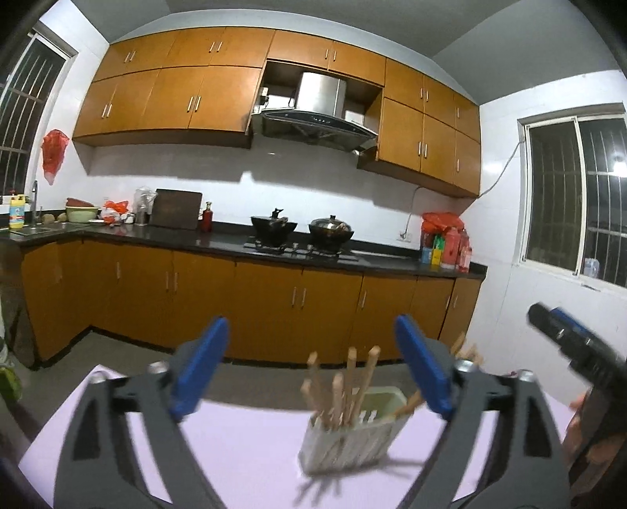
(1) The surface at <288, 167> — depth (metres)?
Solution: 1.835m.
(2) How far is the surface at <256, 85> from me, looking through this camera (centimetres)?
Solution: 132.2cm.
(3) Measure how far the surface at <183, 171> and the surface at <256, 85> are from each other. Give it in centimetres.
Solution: 89.3cm.
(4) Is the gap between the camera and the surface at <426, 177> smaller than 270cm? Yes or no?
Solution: Yes.
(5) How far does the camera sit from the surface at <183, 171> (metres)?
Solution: 1.666m.
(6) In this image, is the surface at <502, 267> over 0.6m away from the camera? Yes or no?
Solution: Yes.
